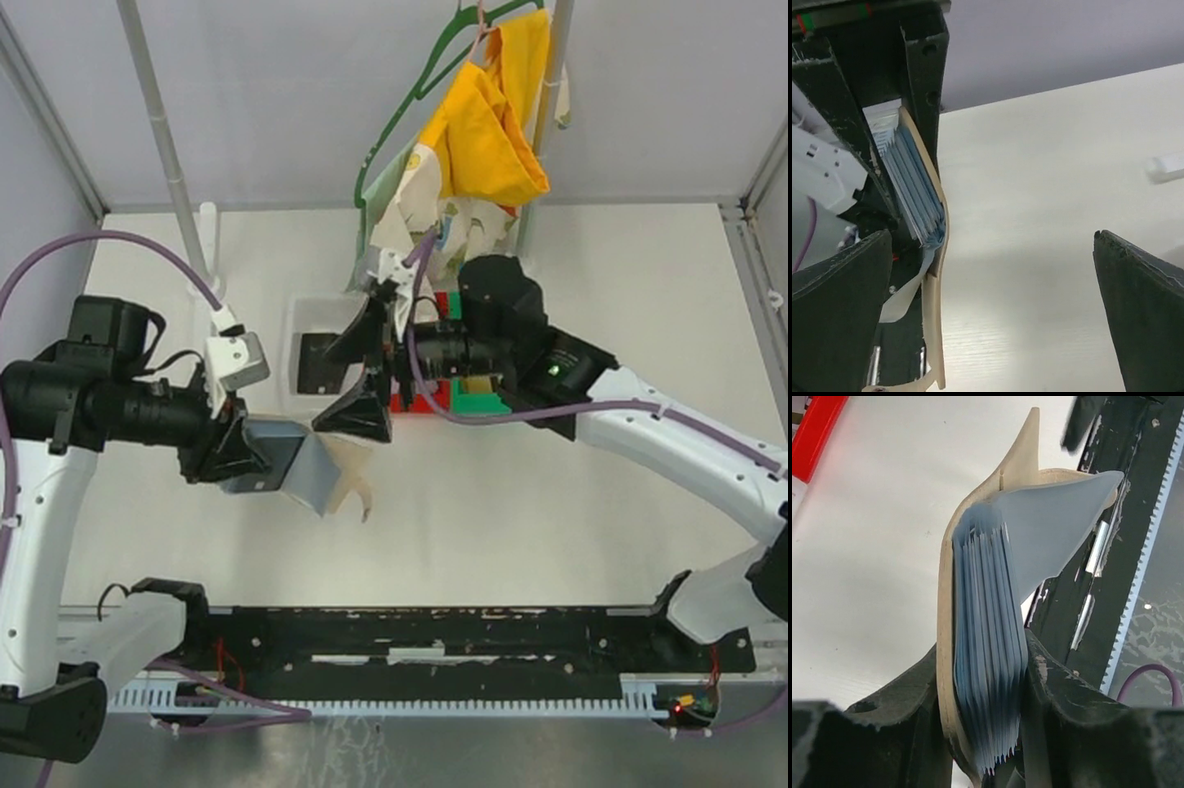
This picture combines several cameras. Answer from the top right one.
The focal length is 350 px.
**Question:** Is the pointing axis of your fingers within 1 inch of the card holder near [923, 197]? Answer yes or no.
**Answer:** no

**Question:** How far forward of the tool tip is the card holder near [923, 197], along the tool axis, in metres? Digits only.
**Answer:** 0.043

